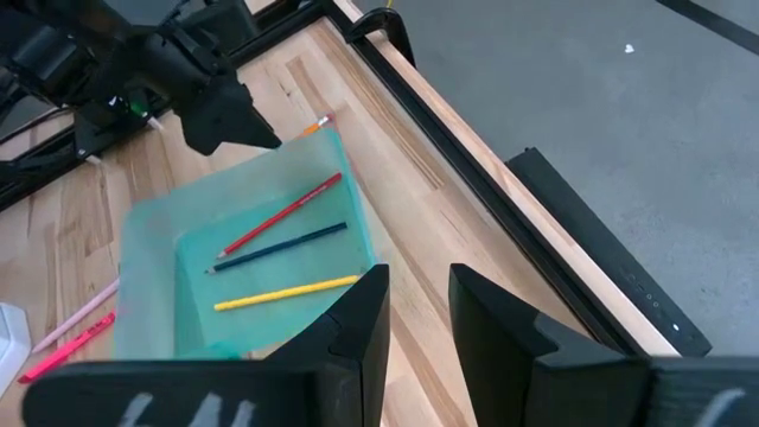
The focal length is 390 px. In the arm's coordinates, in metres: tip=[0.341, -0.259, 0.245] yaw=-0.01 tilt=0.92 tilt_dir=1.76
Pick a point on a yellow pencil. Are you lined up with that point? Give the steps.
Yellow pencil: pixel (325, 285)
Where the gripper would land if lowered vertically: (476, 386)
Offset right in the image ~ -0.141 m
Offset up in the image ~ 0.100 m
Image right, in the arm's axes = (cos(yaw), sin(yaw)) = (cos(-0.01), sin(-0.01)) = (1.000, -0.010)
Image up, in the arm's axes = (-sin(yaw), cos(yaw)) = (0.010, 1.000)
Move = offset right * image right + offset up * image up = -0.141 * (1.000, -0.010) + 0.100 * (0.010, 1.000) = (-0.140, 0.101) m
Target = tip + move = (0.341, -0.259) + (-0.140, 0.101) = (0.201, -0.158) m
Length of the move = sqrt((-0.140)**2 + 0.101**2) = 0.173 m
Lined up (within 0.02 m)? 0.173 >= 0.02, so no
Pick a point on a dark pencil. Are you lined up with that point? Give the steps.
Dark pencil: pixel (333, 229)
Where the gripper would land if lowered vertically: (476, 386)
Offset right in the image ~ -0.136 m
Offset up in the image ~ 0.163 m
Image right, in the arm's axes = (cos(yaw), sin(yaw)) = (cos(-0.01), sin(-0.01)) = (1.000, -0.010)
Image up, in the arm's axes = (-sin(yaw), cos(yaw)) = (0.010, 1.000)
Move = offset right * image right + offset up * image up = -0.136 * (1.000, -0.010) + 0.163 * (0.010, 1.000) = (-0.134, 0.164) m
Target = tip + move = (0.341, -0.259) + (-0.134, 0.164) = (0.207, -0.095) m
Length of the move = sqrt((-0.134)**2 + 0.164**2) = 0.212 m
Lined up (within 0.02 m)? 0.212 >= 0.02, so no
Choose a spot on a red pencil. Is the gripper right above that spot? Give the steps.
Red pencil: pixel (336, 177)
Where the gripper would land if lowered vertically: (476, 386)
Offset right in the image ~ -0.138 m
Offset up in the image ~ 0.233 m
Image right, in the arm's axes = (cos(yaw), sin(yaw)) = (cos(-0.01), sin(-0.01)) = (1.000, -0.010)
Image up, in the arm's axes = (-sin(yaw), cos(yaw)) = (0.010, 1.000)
Move = offset right * image right + offset up * image up = -0.138 * (1.000, -0.010) + 0.233 * (0.010, 1.000) = (-0.136, 0.234) m
Target = tip + move = (0.341, -0.259) + (-0.136, 0.234) = (0.205, -0.025) m
Length of the move = sqrt((-0.136)**2 + 0.234**2) = 0.271 m
Lined up (within 0.02 m)? 0.271 >= 0.02, so no
